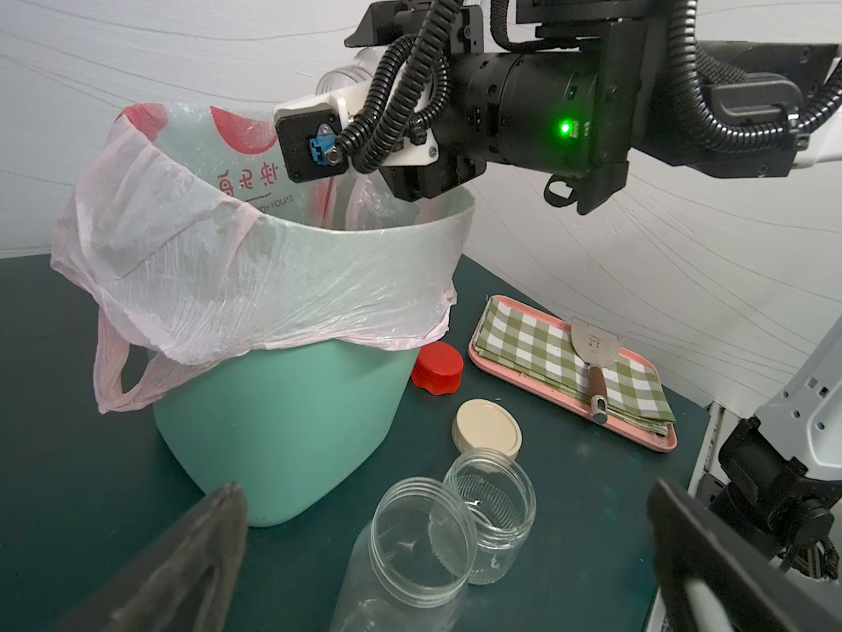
**Question:** In the gripper's own coordinates, how far up or down is the jar at pixel (x=397, y=612) from its approach axis?
**Answer:** down: 16 centimetres

**Question:** What is the depth value of the jar at pixel (x=397, y=612)?
**Answer:** 22 centimetres

**Question:** To center the gripper on the jar at pixel (x=397, y=612), go left or right?
**Answer:** left

